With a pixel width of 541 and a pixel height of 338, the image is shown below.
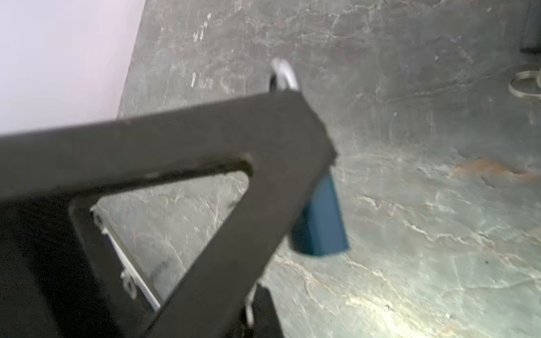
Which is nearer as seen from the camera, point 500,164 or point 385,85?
point 500,164

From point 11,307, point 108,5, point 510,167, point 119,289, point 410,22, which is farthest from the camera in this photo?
point 108,5

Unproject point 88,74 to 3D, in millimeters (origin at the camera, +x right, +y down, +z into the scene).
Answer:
(-281, -137, 456)

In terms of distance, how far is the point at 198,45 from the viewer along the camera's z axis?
0.349 meters

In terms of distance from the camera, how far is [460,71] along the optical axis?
0.193 metres

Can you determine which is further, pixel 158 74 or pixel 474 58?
pixel 158 74

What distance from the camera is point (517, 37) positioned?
0.177 m

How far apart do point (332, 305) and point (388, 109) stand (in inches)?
5.25

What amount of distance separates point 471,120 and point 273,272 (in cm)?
17.6

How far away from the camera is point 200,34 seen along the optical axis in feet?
1.137

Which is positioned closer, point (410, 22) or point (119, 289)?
point (119, 289)

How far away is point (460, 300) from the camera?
0.196 metres

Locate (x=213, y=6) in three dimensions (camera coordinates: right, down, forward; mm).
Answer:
(-64, -171, 333)

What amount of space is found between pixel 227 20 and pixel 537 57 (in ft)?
0.828

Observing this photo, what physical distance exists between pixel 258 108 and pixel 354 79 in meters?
0.192

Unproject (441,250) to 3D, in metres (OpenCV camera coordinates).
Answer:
(0.098, 0.042, 0.201)

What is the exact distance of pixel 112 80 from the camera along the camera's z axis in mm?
479

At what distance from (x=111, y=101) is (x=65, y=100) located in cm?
6.8

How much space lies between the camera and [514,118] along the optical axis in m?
0.179

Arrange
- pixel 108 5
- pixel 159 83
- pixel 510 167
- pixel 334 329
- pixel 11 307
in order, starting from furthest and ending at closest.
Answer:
pixel 108 5, pixel 159 83, pixel 334 329, pixel 510 167, pixel 11 307

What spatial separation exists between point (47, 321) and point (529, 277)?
20.7cm

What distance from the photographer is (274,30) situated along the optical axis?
28.0 cm

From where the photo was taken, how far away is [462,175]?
194 mm
